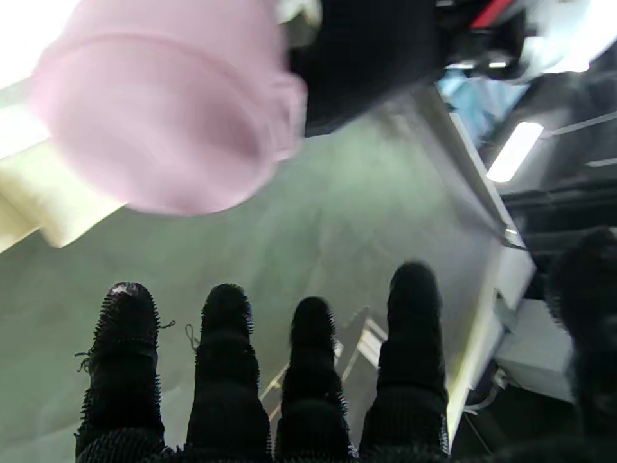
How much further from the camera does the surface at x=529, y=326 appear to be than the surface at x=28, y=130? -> 181.4 centimeters
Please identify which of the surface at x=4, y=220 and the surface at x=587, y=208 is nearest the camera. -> the surface at x=4, y=220
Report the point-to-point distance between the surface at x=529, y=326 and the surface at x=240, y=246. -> 234.0 centimeters
